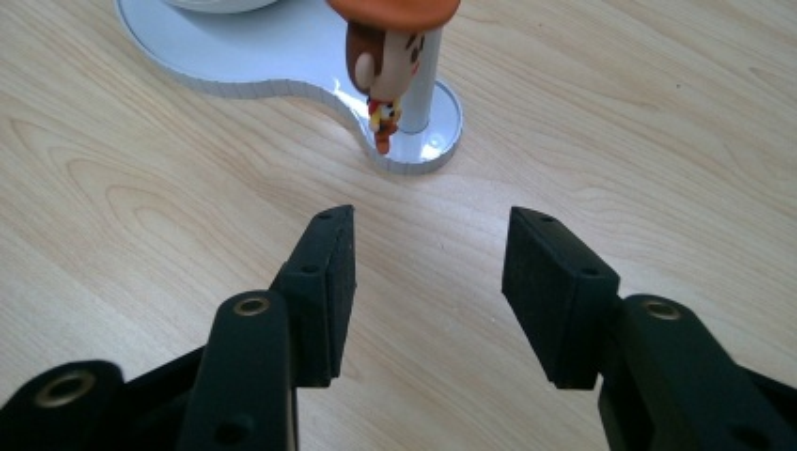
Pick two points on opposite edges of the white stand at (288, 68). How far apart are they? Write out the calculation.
Real span ~ 20.6 cm
Edge pixels: (126, 26), (461, 113)
Span in the image = sqrt((461 - 126)**2 + (113 - 26)**2) = 346 px
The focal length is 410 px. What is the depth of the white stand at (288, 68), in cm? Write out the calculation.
Distance = focal length * real span / span in the image = 410 * 20.6 / 346 = 24.4 cm
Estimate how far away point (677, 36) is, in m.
0.268
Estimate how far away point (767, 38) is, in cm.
27.0
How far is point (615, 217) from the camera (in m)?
0.231
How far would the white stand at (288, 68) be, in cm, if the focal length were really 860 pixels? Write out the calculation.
Distance = focal length * real span / span in the image = 860 * 20.6 / 346 = 51.2 cm
